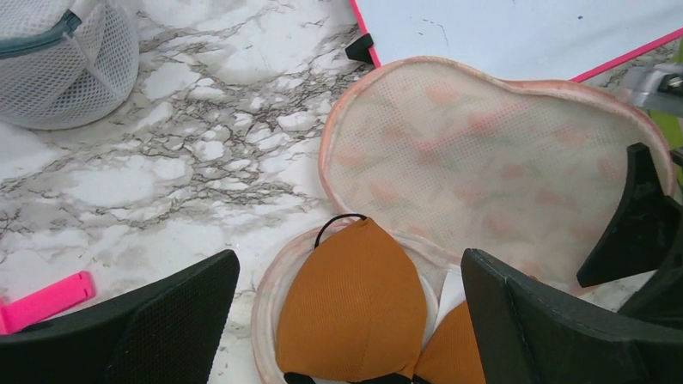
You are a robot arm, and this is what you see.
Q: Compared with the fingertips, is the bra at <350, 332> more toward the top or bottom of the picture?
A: bottom
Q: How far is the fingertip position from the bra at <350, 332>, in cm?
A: 15.3 centimeters
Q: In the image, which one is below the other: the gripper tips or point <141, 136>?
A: the gripper tips
